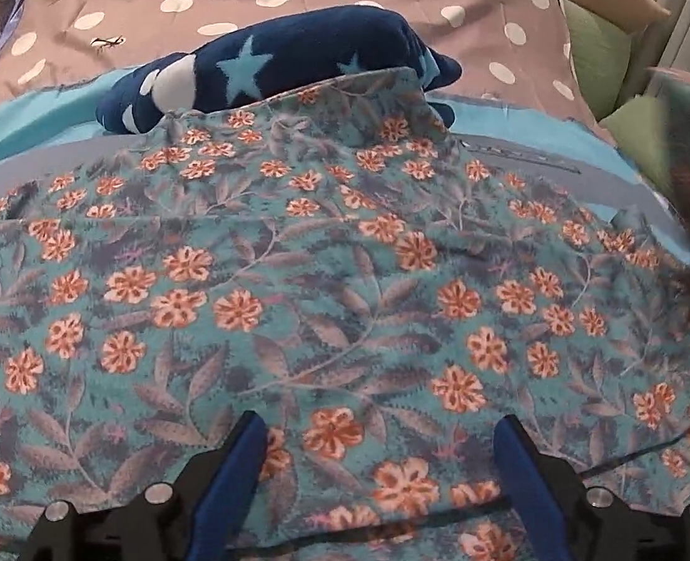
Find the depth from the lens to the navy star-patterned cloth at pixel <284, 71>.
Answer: The depth is 25 cm.
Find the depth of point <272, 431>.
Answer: The depth is 10 cm.
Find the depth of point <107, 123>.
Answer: The depth is 34 cm.
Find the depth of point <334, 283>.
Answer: The depth is 15 cm.
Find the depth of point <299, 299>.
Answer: The depth is 14 cm.
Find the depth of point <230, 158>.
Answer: The depth is 21 cm.
